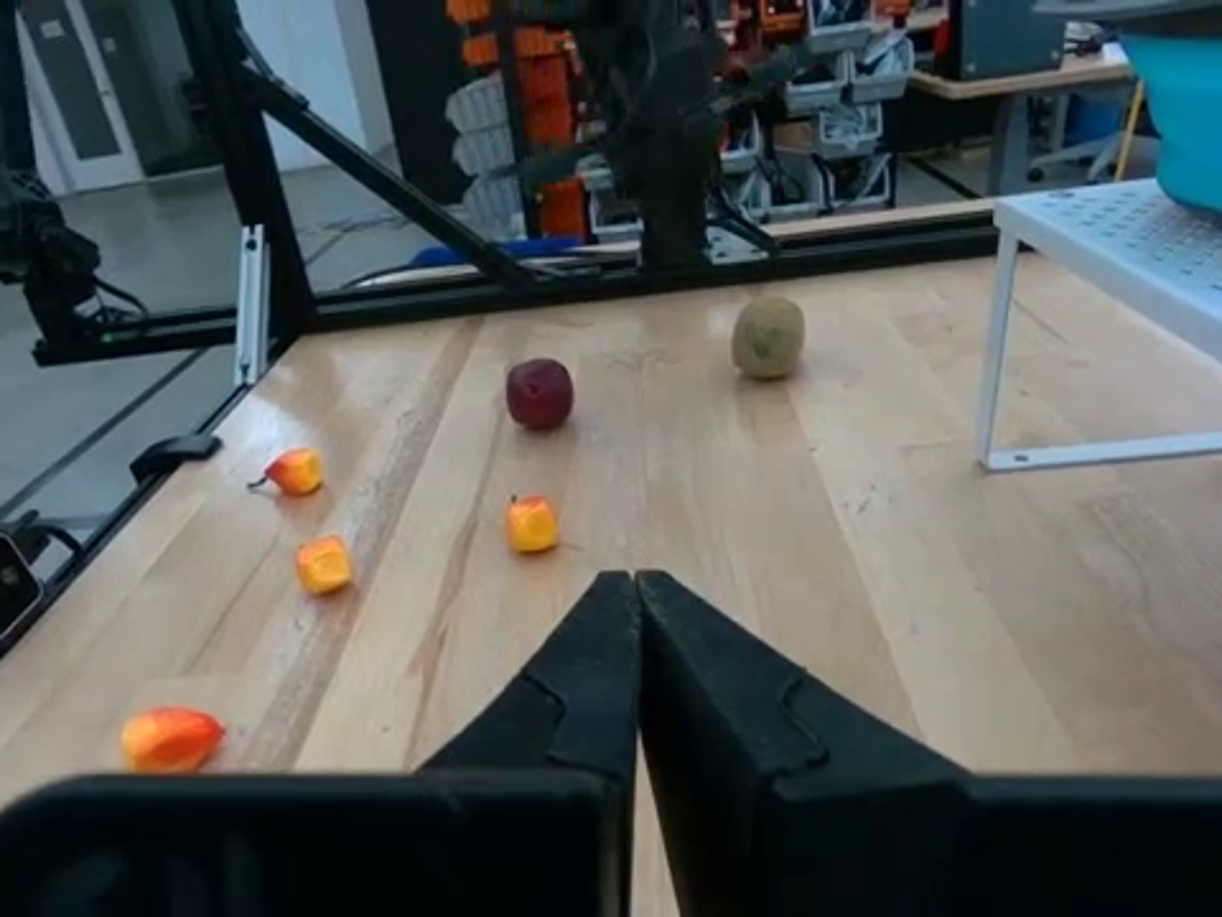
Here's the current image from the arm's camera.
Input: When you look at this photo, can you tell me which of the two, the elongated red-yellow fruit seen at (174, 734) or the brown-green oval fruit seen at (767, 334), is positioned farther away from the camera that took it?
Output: brown-green oval fruit
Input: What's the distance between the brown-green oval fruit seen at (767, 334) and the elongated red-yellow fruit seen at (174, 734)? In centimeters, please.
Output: 40.9
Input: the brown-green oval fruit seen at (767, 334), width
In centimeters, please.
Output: 4.4
